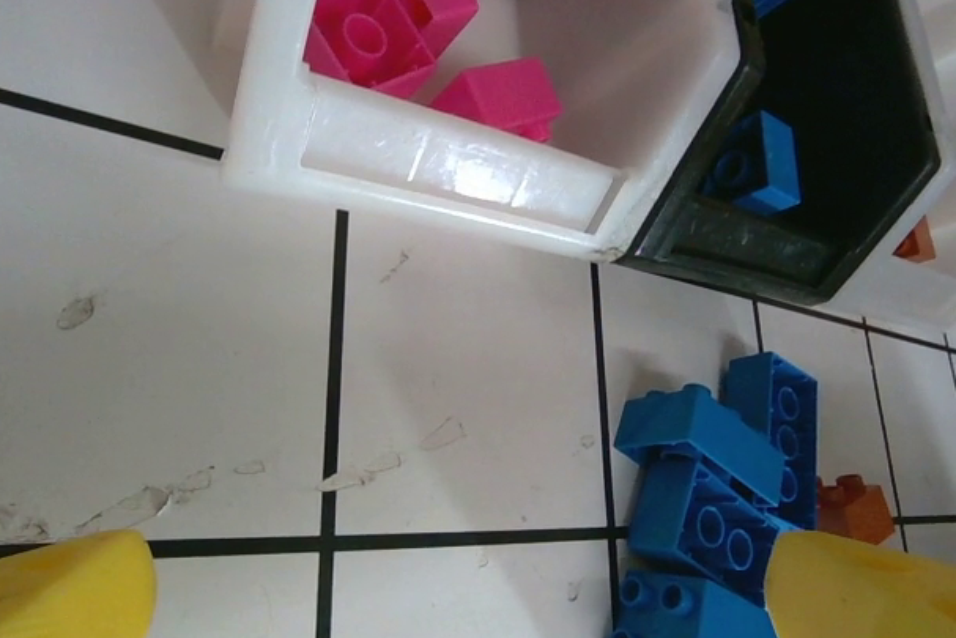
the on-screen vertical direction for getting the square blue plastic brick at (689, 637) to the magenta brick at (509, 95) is up
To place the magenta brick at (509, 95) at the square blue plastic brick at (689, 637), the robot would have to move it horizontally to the right in the image.
